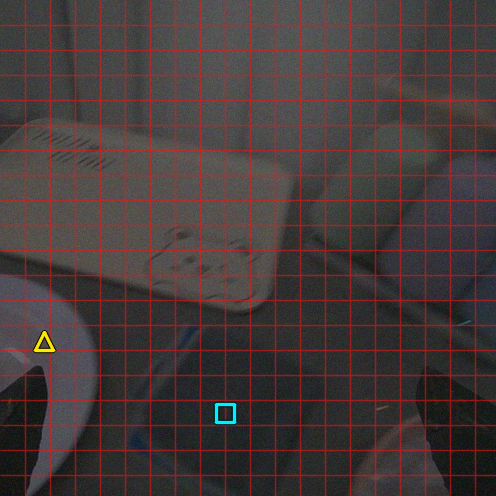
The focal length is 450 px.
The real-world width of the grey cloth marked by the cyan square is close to 13.1cm.
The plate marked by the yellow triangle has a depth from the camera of 38.3cm.
